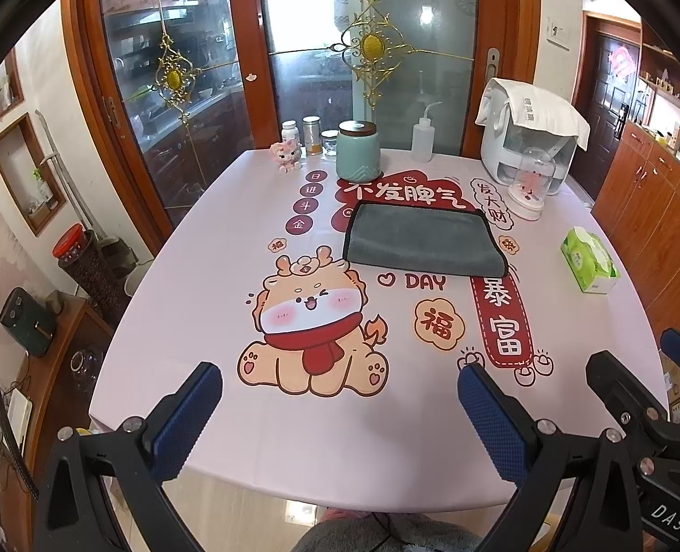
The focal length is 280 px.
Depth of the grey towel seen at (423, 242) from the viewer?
Around 49.6 centimetres.
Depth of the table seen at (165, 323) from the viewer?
Around 41.9 centimetres.
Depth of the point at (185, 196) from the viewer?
Around 112.5 centimetres.
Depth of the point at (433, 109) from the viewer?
Around 73.0 centimetres.
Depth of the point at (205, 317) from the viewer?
Around 42.7 centimetres.
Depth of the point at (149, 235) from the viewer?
Around 121.3 centimetres.
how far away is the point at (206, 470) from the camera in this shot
The camera is 26.8 centimetres from the point at (206, 470).
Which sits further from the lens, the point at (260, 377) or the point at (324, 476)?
Farther: the point at (260, 377)
